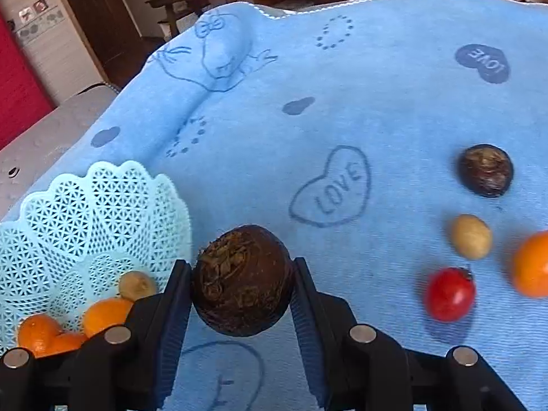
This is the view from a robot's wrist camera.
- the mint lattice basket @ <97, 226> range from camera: 29.9 cm
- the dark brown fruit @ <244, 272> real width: 3.3 cm
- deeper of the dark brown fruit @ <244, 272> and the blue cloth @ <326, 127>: the blue cloth
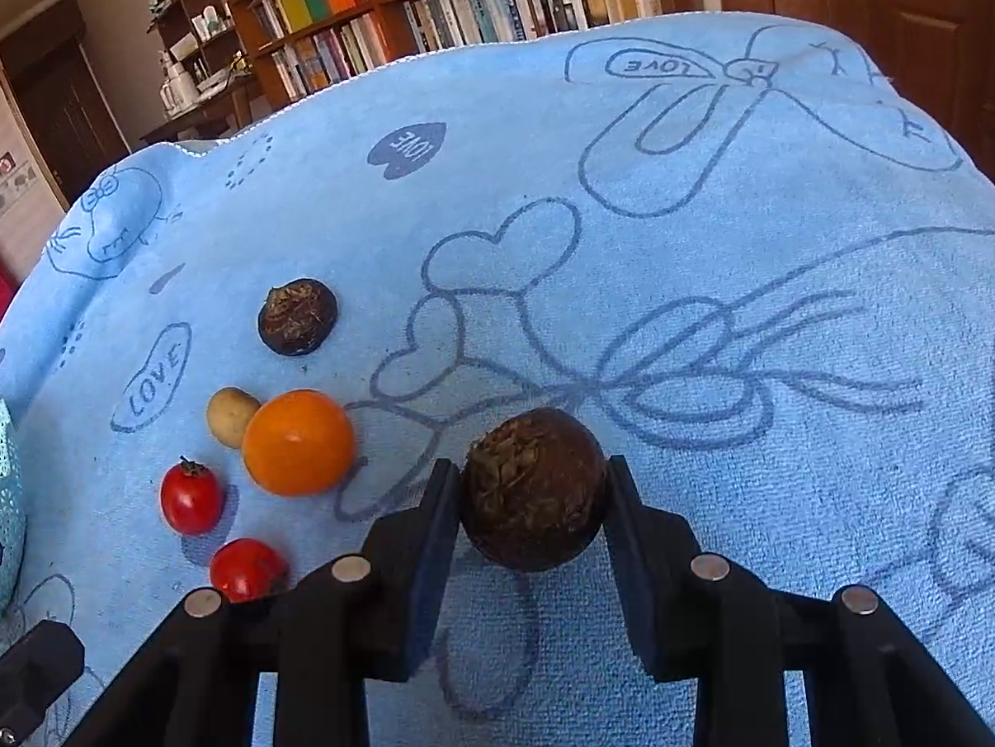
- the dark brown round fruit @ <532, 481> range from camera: 10.5 cm
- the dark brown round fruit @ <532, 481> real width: 3.1 cm
